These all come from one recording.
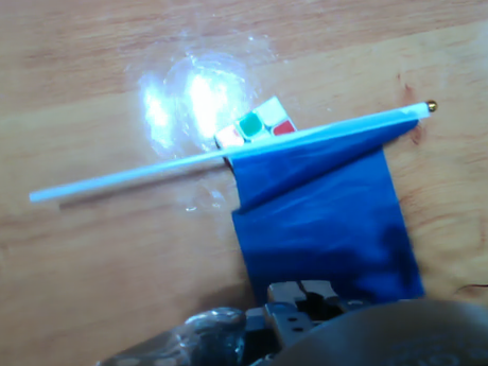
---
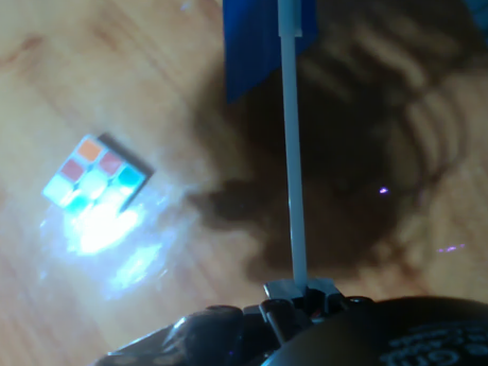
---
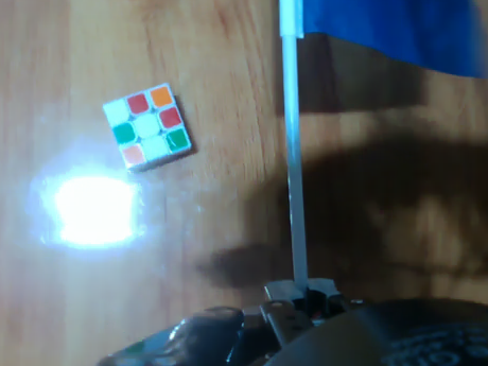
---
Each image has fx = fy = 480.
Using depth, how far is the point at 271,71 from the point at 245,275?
19.1cm

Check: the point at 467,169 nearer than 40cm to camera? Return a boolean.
false

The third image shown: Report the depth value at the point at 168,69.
43.6cm

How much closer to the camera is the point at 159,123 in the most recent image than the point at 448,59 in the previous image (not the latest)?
8.7cm

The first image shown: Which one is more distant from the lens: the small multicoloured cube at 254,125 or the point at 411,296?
the point at 411,296

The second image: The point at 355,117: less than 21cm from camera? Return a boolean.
false

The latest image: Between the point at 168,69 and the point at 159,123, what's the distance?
8.1cm

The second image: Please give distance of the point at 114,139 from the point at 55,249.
10.8cm

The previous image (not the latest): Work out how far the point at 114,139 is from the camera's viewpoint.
41.6cm

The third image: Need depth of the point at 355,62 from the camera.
46.3cm

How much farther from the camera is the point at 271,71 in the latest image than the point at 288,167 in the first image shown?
9.3cm

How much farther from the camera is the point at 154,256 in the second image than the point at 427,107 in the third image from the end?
6.6cm

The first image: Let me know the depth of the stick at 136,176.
40.6cm

